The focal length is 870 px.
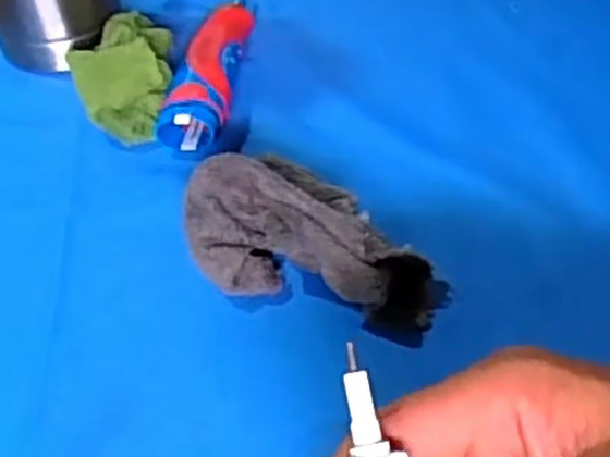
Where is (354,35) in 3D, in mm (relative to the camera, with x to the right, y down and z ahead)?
(32, -125, 561)

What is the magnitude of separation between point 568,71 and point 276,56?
0.183 metres

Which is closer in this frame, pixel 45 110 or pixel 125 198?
pixel 125 198

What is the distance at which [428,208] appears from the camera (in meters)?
0.441

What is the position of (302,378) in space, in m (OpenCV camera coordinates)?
(-0.001, 0.065, 0.382)

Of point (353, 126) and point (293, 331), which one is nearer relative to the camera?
point (293, 331)

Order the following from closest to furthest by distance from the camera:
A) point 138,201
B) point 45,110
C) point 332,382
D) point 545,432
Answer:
1. point 545,432
2. point 332,382
3. point 138,201
4. point 45,110

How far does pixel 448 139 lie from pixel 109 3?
227 mm

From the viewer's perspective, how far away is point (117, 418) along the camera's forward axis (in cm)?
37.6

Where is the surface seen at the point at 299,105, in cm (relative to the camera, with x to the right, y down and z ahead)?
(-0.3, -7.3, 51.4)

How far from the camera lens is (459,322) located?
15.60 inches

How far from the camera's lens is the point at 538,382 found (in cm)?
25.0

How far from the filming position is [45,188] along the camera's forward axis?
1.578 ft

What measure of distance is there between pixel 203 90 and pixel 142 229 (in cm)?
8.7

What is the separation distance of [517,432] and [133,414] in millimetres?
183

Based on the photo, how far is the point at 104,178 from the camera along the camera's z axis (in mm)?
482

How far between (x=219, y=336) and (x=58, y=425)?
0.247ft

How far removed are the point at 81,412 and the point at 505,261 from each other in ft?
0.668

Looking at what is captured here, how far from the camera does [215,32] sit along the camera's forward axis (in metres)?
0.524

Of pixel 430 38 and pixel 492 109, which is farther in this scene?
pixel 430 38

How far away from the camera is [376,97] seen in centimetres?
51.5

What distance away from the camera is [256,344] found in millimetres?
396

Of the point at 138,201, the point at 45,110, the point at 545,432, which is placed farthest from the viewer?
the point at 45,110
